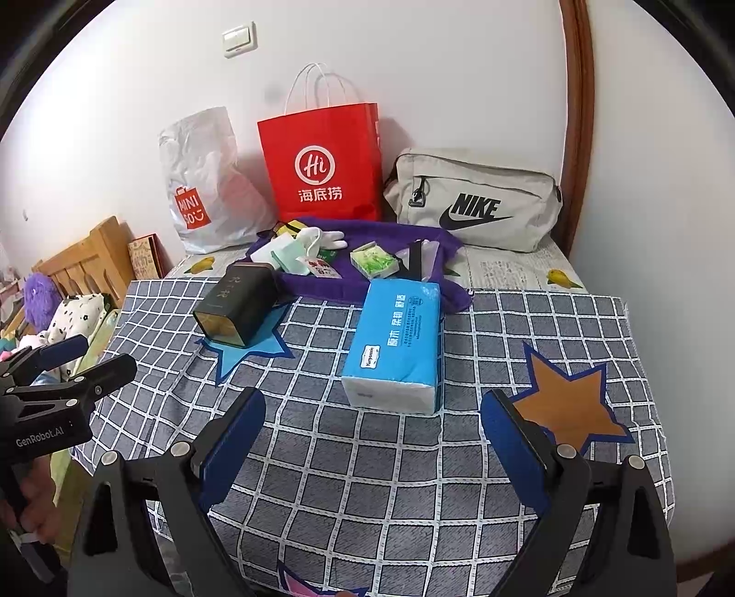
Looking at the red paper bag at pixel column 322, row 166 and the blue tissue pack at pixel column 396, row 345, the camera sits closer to the blue tissue pack.
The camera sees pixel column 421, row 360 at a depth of 26 centimeters.
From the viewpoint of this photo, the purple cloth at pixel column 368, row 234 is 56 centimeters away.
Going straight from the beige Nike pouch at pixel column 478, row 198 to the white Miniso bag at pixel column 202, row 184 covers 55 centimeters.
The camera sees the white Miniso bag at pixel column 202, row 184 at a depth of 46 centimeters.
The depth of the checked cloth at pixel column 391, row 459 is 24 centimeters.
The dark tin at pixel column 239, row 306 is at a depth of 34 centimeters.
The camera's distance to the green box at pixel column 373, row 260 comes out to 45 centimeters.
